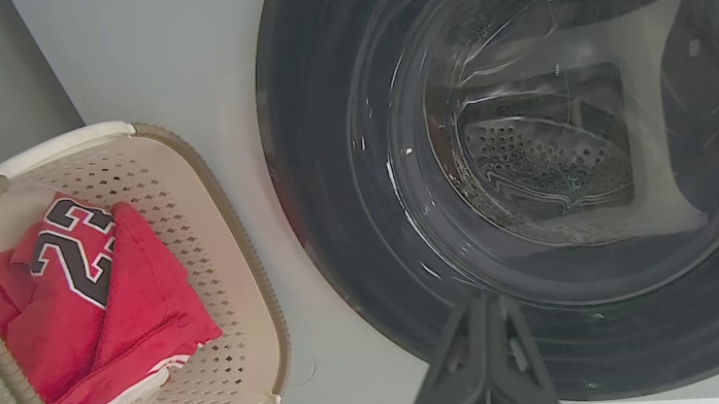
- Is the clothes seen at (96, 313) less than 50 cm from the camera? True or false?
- true
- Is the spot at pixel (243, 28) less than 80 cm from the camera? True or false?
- true
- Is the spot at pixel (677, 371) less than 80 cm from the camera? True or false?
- true
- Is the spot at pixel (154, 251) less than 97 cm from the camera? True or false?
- true
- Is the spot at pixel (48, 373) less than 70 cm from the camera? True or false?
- true
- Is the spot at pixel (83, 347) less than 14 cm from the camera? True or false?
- false
